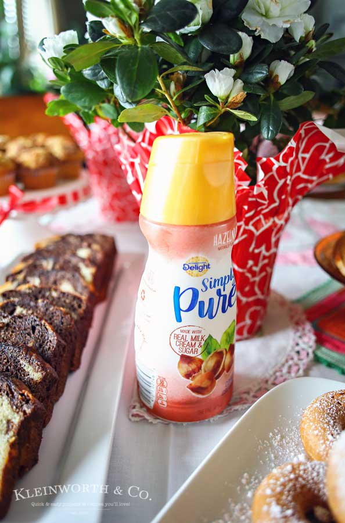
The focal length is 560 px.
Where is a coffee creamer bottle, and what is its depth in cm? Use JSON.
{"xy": [188, 279], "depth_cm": 35.7}
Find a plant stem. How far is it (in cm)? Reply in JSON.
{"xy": [170, 100], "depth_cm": 38.0}
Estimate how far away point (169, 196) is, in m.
0.340
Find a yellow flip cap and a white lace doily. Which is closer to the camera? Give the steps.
Yellow flip cap: at (190, 179), depth ≈ 33.5 cm
White lace doily: at (262, 357), depth ≈ 46.8 cm
Comparison: 33.5 < 46.8
Closer: yellow flip cap
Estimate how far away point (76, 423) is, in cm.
40.2
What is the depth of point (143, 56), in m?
0.332
